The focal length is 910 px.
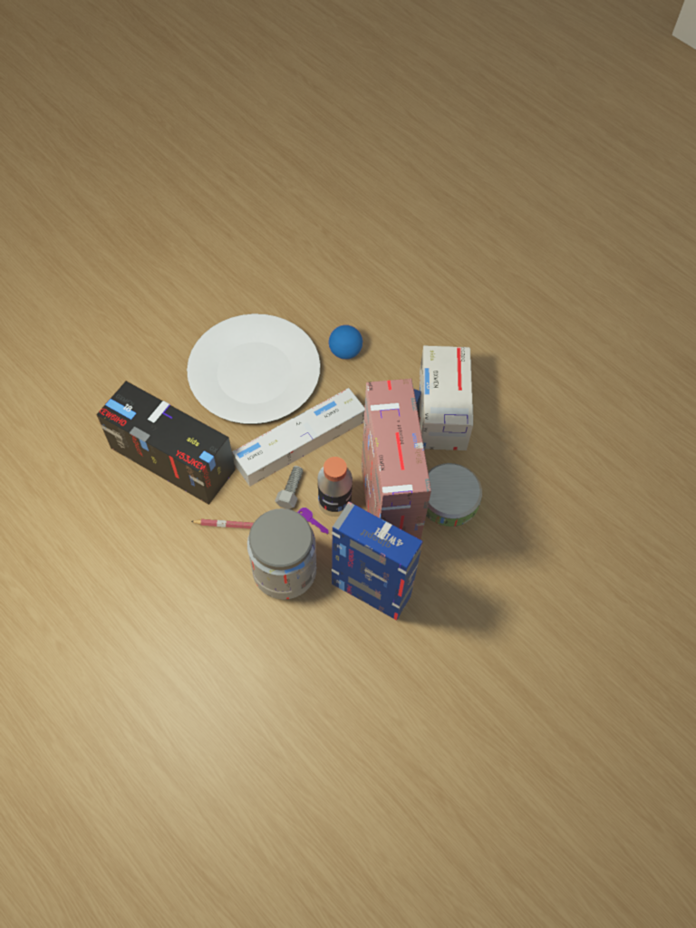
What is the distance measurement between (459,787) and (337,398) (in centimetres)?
55.0

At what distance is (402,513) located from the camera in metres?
1.08

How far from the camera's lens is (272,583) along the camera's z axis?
114.2cm

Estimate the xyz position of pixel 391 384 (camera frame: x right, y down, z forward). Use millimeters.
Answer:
(52, -96, 1100)

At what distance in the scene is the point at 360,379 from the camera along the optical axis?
136.5cm

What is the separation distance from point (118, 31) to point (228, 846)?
4.859 ft

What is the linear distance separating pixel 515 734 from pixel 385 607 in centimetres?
22.2

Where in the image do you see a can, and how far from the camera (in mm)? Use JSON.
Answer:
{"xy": [453, 495], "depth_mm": 1234}

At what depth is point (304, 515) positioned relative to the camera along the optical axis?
125.1 cm

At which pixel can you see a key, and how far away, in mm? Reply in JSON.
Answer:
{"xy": [312, 520], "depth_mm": 1248}

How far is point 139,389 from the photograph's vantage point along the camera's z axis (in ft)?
4.06

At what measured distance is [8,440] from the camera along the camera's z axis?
4.275 ft

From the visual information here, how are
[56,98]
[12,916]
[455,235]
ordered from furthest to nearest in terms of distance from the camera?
[56,98] > [455,235] > [12,916]

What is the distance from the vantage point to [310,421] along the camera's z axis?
4.218 feet

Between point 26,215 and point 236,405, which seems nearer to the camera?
point 236,405

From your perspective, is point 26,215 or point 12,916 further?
point 26,215

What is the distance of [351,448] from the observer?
1.31m

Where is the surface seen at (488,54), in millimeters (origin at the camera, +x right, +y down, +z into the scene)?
(268, -780, 1725)

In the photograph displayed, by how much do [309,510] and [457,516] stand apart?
0.667ft
